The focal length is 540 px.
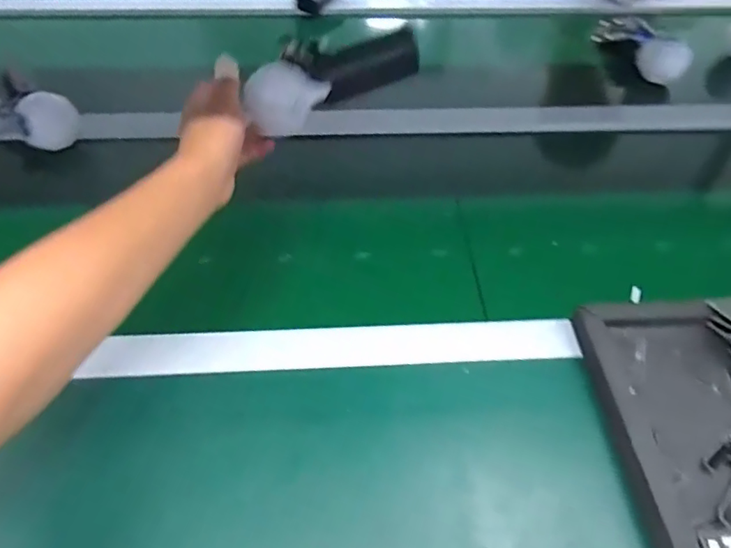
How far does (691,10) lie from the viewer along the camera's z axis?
81.9 cm

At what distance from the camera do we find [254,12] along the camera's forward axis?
0.850 meters

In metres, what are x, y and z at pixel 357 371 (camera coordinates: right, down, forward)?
(-0.007, 0.081, 0.453)

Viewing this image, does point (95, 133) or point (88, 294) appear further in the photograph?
point (95, 133)

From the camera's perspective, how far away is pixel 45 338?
0.318 m

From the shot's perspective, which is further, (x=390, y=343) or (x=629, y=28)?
(x=629, y=28)

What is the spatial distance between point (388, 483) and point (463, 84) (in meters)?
1.212

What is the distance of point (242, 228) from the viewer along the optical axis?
1.822 ft

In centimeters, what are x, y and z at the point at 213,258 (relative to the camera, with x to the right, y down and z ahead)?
(-15.2, -1.6, 54.4)

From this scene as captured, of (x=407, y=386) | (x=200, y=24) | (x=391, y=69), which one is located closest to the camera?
(x=407, y=386)

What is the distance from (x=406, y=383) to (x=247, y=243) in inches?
8.94

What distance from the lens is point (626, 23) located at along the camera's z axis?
0.811m

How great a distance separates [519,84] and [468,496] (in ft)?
3.880

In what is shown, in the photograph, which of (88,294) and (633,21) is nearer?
(88,294)

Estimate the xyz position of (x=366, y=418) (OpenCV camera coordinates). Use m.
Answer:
(0.001, 0.116, 0.434)

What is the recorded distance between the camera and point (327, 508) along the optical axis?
39.3 centimetres

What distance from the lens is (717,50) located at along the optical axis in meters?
0.840

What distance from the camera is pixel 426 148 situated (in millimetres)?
869

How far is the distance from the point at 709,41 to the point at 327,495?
2.898 ft

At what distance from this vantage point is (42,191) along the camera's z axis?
706mm

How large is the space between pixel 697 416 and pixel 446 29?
112.8cm

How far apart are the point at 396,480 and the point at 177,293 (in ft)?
0.895

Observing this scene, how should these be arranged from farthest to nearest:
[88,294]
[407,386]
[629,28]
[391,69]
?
[629,28] > [391,69] > [407,386] > [88,294]
